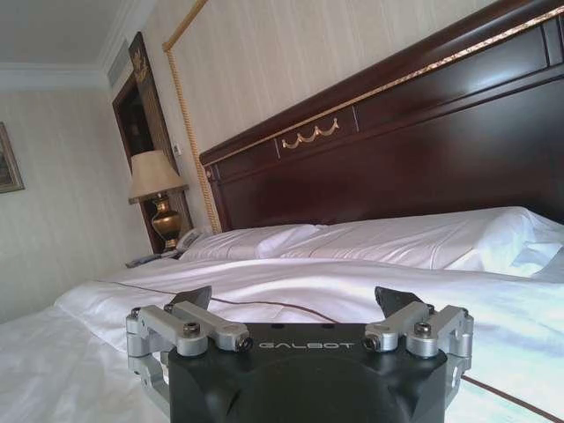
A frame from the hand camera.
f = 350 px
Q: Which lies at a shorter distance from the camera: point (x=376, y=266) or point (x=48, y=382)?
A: point (x=376, y=266)
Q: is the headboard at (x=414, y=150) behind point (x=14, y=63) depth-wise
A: no
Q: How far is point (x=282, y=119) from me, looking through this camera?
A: about 1.56 m
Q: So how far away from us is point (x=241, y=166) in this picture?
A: about 1.92 m
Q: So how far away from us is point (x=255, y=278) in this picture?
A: about 0.73 m
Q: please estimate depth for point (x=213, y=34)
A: about 1.91 m
